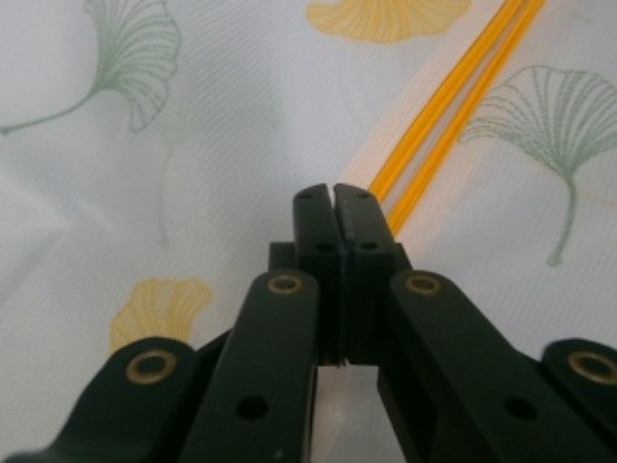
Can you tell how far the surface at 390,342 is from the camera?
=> Close to 72 mm.
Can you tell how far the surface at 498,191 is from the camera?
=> Close to 122 mm.
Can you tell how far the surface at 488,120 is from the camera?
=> Close to 128 mm.
